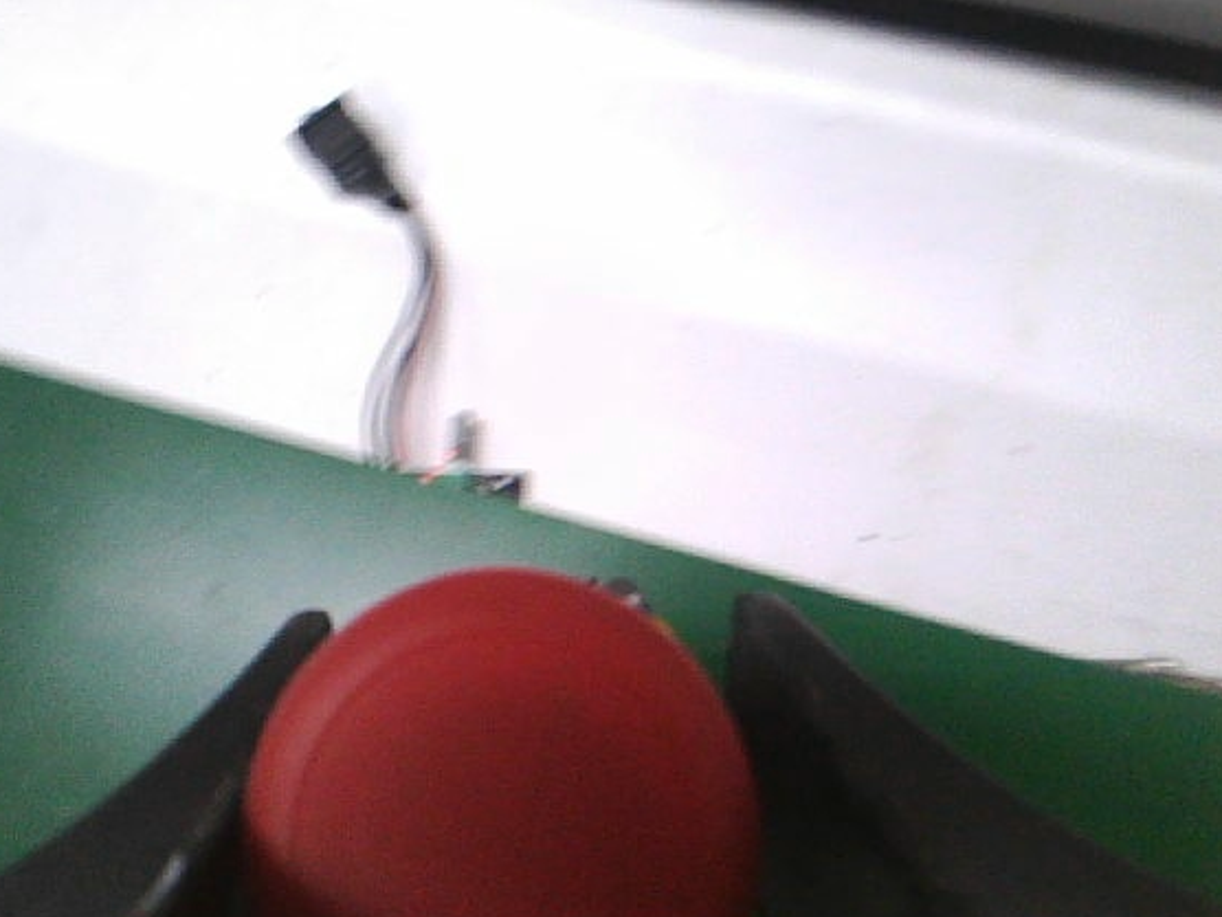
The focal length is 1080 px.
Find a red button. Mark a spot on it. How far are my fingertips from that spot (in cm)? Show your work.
Where the fingertips would meet: at (553, 689), depth ≈ 11.7 cm
Red button: at (500, 759), depth ≈ 7.4 cm
Ahead = object depth - fingertip depth = 7.4 - 11.7 = -4.3 cm
Right of the fingertips ≈ -0.5 cm
Down from the fingertips ≈ -0.7 cm
Total distance = √(ahead² + right² + down²) = √((-4.3)² + (-0.5)² + (-0.7)²) = 4.4 cm
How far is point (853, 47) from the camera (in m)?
0.337
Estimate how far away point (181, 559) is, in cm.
24.3
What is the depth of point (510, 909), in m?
0.070
